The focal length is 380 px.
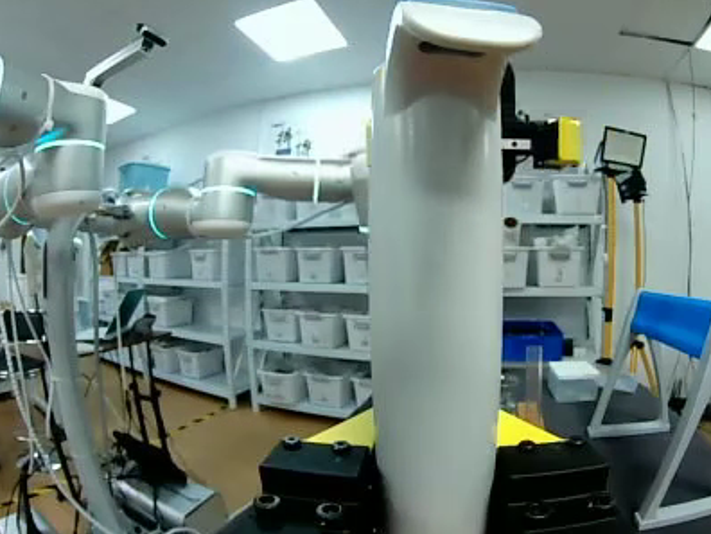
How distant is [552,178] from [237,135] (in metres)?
2.840

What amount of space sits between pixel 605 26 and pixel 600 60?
0.460m

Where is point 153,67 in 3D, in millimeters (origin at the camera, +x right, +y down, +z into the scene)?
(-1782, -1609, 2526)

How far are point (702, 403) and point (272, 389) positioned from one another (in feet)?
8.581

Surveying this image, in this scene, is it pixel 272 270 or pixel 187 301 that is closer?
pixel 272 270

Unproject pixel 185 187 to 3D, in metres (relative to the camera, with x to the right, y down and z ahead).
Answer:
(-0.418, -0.186, 0.841)

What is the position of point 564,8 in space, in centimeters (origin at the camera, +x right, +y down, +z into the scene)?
(114.0, -157.1, 161.1)

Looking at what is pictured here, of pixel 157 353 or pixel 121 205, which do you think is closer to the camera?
pixel 121 205

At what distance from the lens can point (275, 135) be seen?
10.680 feet

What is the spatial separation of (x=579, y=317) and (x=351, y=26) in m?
2.562

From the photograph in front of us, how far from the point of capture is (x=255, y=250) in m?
2.662

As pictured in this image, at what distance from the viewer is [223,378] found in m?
3.056

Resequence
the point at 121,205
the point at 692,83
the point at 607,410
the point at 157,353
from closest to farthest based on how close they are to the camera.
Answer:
the point at 607,410, the point at 121,205, the point at 692,83, the point at 157,353

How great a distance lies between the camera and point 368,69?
2.764m

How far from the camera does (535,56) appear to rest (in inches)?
87.87

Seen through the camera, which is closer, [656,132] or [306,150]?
[656,132]

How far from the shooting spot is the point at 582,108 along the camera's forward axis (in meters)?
2.287

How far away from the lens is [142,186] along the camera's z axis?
127.62 inches

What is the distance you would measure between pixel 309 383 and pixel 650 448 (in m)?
2.285

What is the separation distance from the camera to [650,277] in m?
2.089

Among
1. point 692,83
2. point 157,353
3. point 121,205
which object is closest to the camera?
point 121,205

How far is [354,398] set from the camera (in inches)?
98.58

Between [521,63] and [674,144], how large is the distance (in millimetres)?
1360
